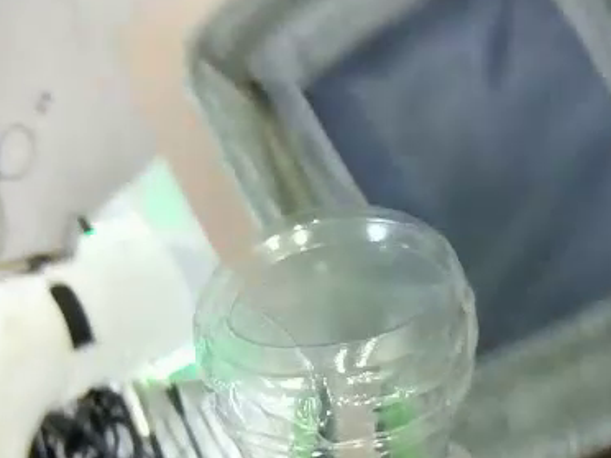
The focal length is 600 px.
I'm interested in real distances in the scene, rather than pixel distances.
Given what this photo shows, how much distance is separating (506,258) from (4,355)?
0.351 metres

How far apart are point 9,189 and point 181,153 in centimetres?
172.2

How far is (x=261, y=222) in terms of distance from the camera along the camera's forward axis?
12.51 inches

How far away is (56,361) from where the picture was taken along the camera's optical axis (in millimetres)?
434

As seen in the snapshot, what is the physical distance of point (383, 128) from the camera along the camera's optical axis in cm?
36.2

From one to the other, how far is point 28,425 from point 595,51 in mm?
449

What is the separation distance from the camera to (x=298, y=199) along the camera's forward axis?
13.97 inches

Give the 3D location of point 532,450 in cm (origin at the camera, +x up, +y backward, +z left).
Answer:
(-10.8, -26.6, -11.1)

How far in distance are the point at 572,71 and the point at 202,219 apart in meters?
0.272

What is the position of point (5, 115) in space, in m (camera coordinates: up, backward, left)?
(0.402, -1.873, 1.030)

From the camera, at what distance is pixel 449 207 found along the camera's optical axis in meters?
0.348

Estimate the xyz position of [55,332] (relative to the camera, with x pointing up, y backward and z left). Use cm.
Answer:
(-7.8, -43.7, 19.6)

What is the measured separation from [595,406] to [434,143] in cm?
17.5

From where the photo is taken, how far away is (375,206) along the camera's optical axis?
36.9 cm

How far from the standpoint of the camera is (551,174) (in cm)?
31.9

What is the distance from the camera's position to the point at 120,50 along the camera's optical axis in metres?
0.455

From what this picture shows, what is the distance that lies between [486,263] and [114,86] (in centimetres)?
150.4

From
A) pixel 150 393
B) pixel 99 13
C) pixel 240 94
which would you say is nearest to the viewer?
pixel 240 94

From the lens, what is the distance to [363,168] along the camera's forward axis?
37.1 centimetres

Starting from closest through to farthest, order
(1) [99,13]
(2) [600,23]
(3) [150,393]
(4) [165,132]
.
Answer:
(2) [600,23] < (4) [165,132] < (3) [150,393] < (1) [99,13]

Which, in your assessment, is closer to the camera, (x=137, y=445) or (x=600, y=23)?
(x=600, y=23)

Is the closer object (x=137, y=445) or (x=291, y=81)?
(x=291, y=81)

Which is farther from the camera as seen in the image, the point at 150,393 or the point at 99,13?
the point at 99,13
